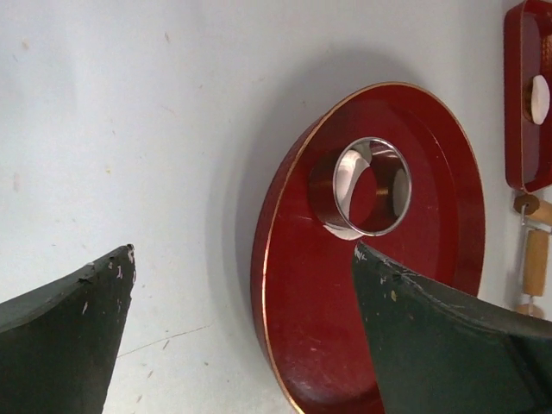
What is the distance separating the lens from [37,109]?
0.571 ft

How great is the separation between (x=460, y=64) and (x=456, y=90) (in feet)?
0.094

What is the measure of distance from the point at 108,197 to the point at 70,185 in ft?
0.067

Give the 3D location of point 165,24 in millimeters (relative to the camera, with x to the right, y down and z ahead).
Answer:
(-65, -107, 211)

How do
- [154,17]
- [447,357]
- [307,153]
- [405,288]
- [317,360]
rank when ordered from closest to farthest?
[447,357]
[405,288]
[154,17]
[307,153]
[317,360]

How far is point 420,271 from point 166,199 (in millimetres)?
281

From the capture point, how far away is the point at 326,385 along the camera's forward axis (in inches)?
12.38

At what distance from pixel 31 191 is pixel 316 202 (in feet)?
0.615

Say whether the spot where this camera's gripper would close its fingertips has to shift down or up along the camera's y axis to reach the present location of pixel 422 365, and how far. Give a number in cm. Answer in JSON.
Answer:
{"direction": "down", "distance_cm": 1.9}

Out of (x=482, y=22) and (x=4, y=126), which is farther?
(x=482, y=22)

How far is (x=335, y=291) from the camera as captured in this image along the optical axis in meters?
0.312

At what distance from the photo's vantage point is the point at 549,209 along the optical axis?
20.53 inches

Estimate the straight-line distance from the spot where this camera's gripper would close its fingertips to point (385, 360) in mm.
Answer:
64

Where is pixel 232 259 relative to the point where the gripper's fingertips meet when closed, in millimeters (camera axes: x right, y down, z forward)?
(-16, 16, 103)

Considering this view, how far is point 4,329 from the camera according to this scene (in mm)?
66

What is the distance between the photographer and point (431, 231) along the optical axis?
0.396 m

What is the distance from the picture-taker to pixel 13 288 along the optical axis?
17.3 centimetres

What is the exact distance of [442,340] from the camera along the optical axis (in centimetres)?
8.3

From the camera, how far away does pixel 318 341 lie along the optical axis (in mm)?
304

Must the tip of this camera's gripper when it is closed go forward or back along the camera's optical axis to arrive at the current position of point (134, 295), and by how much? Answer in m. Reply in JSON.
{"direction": "forward", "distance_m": 0.062}

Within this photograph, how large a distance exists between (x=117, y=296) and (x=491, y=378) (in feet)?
0.356

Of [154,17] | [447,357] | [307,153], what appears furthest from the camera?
[307,153]

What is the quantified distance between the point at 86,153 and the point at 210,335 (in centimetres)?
13.9

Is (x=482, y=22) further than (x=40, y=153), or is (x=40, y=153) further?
(x=482, y=22)

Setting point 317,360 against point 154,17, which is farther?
point 317,360

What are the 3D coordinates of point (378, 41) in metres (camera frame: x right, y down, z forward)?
(0.088, -0.144, 0.330)

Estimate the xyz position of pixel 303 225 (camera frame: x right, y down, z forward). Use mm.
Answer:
(20, 14, 285)
